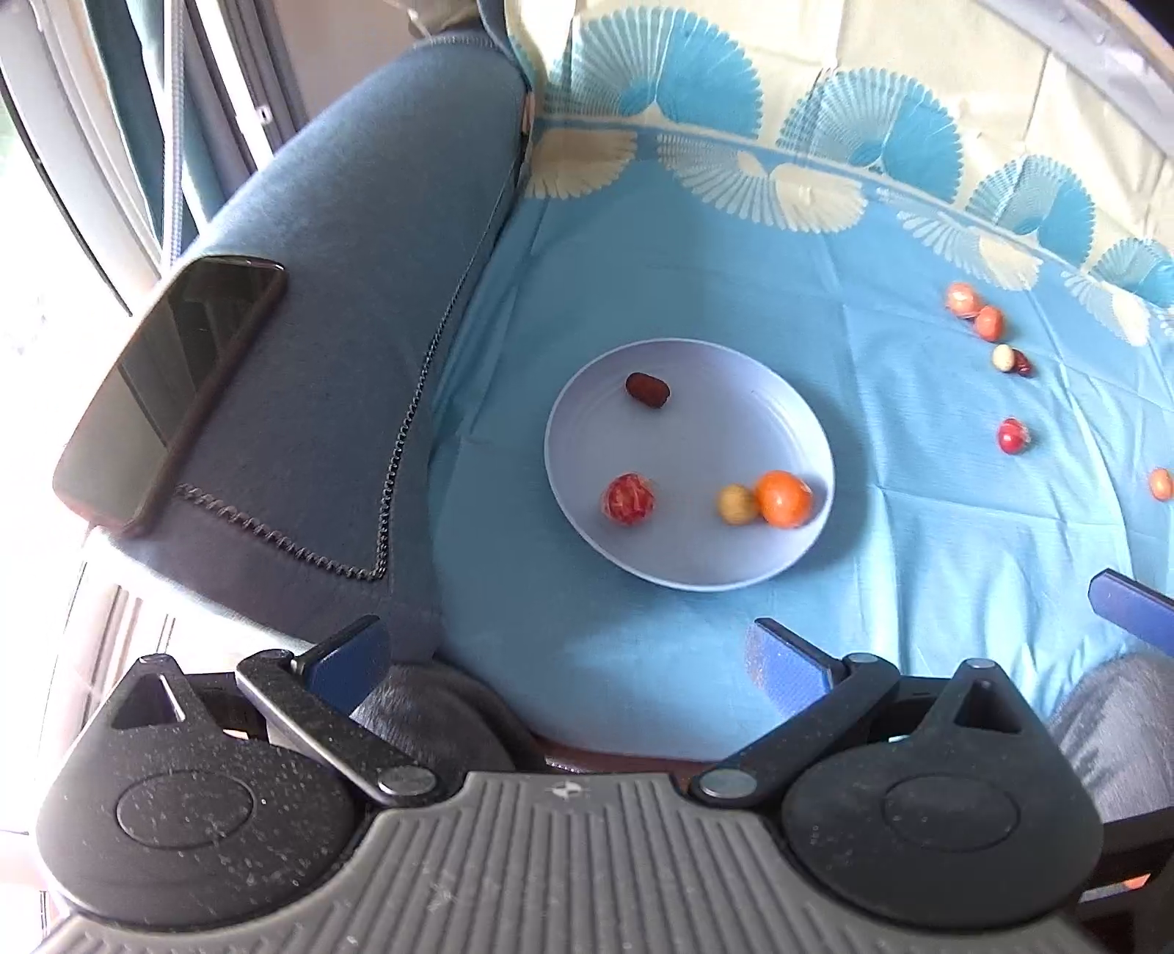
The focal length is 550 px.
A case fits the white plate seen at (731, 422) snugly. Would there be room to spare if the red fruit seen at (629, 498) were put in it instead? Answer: yes
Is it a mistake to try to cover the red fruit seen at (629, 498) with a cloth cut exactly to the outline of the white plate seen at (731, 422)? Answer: no
